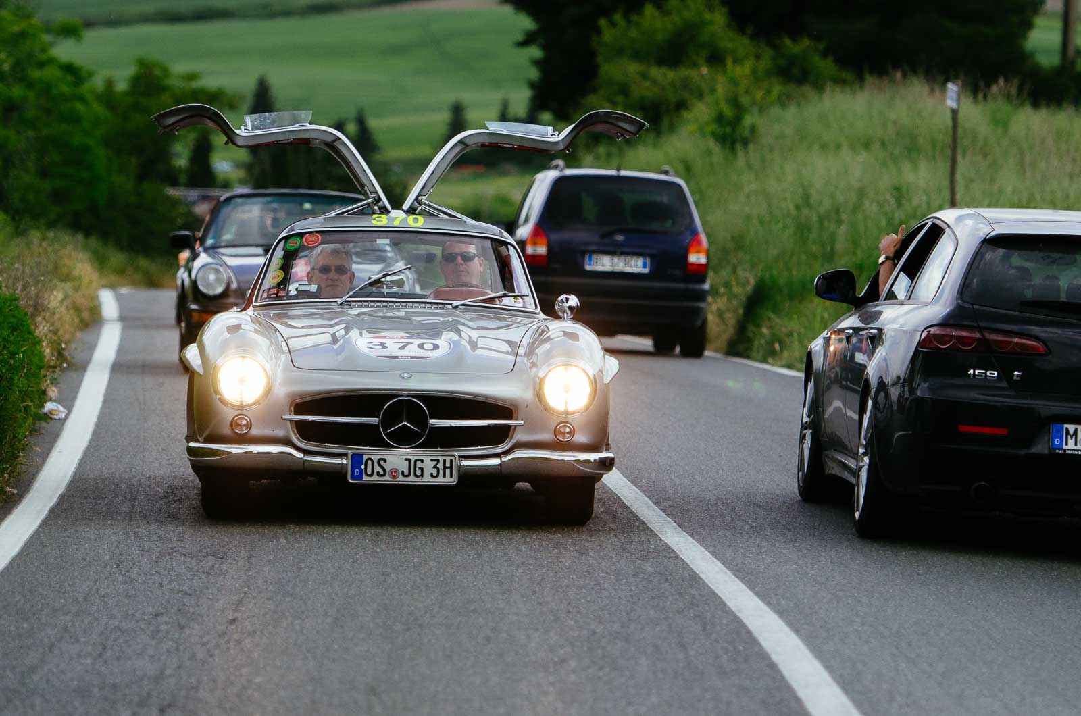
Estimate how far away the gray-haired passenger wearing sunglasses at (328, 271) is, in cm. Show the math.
Opposite edges: (331, 244), (331, 298)
Physical size ≈ 27.3 cm
Size in the image = 298 − 244 = 54 px
Focal length ≈ 3740 px
Distance = focal length × physical size ÷ size in the image = 3740 × 27.3 ÷ 54 = 1890.8 cm
